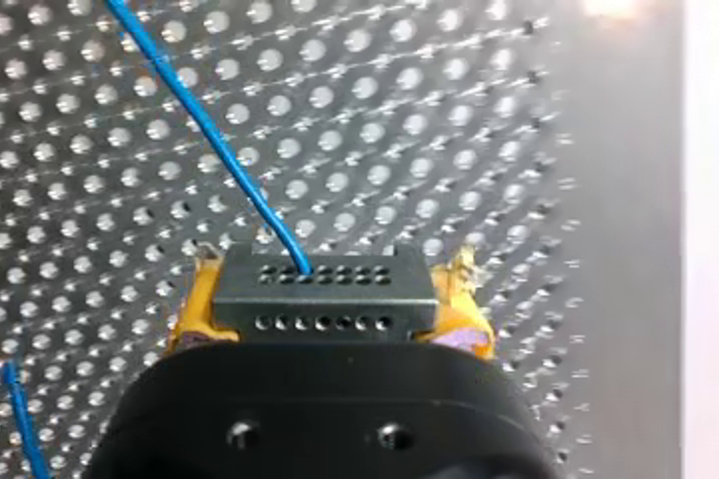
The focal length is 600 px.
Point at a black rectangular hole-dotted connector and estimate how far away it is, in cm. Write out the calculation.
Pixel: (362, 300)
Opposite edges: (216, 293), (434, 293)
Size in pixels = 434 − 216 = 218 px
Real size ≈ 4.2 cm
Depth = focal length × real size / size in pixels = 600 × 4.2 / 218 = 11.6 cm
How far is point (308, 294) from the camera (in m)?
0.117
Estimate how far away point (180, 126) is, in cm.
28.6
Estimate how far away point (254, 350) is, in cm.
8.8
